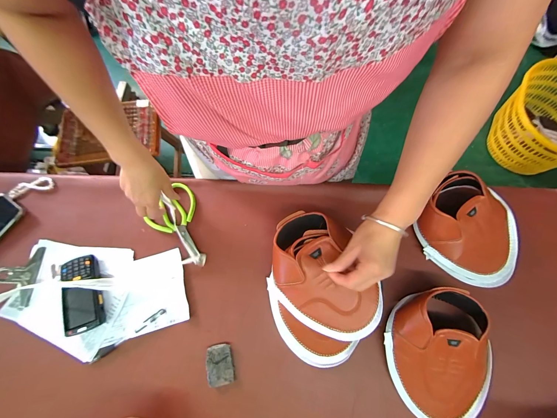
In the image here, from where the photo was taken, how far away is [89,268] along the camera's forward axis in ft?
1.638

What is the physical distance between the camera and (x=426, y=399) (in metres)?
0.441

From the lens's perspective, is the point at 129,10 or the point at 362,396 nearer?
the point at 129,10

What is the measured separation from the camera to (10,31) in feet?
0.904

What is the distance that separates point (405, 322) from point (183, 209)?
511mm

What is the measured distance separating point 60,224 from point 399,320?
0.750 m

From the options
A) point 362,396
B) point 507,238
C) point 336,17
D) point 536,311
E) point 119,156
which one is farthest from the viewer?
point 536,311

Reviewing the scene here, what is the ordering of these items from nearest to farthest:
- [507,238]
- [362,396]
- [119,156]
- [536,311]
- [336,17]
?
[336,17] < [119,156] < [362,396] < [507,238] < [536,311]

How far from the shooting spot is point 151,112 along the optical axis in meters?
0.898

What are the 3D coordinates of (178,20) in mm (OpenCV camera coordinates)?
(-62, -118, 150)

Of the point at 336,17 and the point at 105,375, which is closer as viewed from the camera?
the point at 336,17

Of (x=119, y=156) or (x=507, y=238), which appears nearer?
(x=119, y=156)

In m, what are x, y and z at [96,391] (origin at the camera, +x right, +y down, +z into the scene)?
(-0.351, 0.354, 0.467)

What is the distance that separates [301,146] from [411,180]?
0.531 feet

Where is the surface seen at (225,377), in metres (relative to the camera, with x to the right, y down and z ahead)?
(-0.100, 0.318, 0.454)

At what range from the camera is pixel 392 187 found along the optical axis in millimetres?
356

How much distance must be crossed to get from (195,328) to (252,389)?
157 millimetres

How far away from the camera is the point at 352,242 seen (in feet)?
1.237

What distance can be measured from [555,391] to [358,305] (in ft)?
1.561

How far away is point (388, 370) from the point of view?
1.507ft

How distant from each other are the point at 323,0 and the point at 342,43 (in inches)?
1.31

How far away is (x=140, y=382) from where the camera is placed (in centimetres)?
46.2

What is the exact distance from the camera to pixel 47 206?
0.557 m
